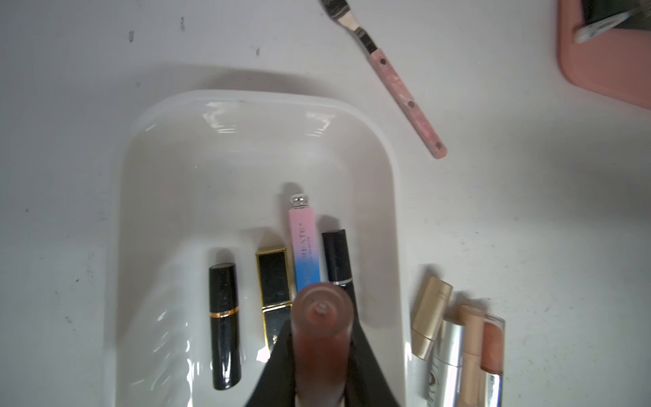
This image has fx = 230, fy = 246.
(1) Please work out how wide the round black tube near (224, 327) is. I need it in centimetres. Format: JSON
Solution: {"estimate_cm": 1.9}
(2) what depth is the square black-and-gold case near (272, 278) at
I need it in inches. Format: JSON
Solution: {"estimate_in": 6.5}
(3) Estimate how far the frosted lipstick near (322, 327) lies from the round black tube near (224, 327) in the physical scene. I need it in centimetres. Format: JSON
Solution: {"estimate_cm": 12.9}
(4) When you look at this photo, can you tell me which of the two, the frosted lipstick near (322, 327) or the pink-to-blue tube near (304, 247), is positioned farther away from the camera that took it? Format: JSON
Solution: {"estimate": "pink-to-blue tube"}
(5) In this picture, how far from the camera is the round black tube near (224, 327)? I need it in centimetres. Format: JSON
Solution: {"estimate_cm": 16.1}
